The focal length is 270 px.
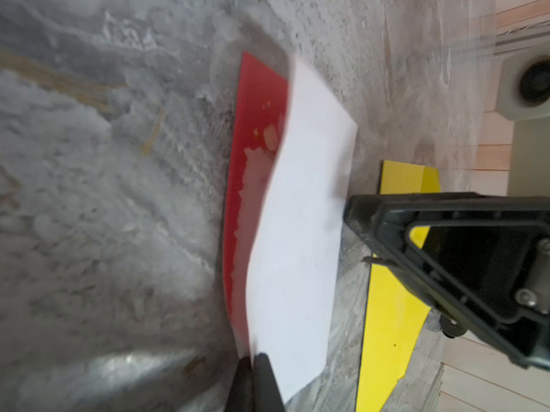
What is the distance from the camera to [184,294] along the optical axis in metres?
0.080

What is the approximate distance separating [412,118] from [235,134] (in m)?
0.200

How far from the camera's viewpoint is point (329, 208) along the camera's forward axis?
0.141 metres

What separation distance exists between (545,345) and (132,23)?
18.2 centimetres

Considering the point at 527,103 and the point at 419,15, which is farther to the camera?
the point at 419,15

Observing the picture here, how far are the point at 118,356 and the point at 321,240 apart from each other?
0.320ft

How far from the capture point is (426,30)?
0.238m

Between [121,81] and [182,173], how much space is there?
2.5 centimetres

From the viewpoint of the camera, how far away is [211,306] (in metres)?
0.089

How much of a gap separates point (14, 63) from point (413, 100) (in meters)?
0.252

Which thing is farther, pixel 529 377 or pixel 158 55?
pixel 529 377

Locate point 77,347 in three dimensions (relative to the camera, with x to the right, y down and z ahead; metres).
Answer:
(-0.046, 0.031, 0.059)

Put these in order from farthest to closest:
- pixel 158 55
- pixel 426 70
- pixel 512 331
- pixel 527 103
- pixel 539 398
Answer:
pixel 539 398 → pixel 426 70 → pixel 527 103 → pixel 512 331 → pixel 158 55

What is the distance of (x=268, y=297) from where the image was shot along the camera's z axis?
0.108 meters

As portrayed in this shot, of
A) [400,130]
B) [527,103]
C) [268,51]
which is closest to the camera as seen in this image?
[268,51]

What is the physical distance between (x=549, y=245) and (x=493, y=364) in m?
0.760

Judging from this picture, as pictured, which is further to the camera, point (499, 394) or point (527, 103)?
point (499, 394)

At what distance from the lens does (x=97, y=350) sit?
2.45 inches

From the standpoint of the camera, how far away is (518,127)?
0.157 m

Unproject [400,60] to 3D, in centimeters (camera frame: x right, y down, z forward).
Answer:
(8.6, -9.4, 20.0)

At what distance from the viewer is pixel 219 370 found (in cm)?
9.5

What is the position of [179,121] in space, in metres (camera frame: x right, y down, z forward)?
(-0.027, -0.021, 0.073)

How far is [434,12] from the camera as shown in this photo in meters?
0.250
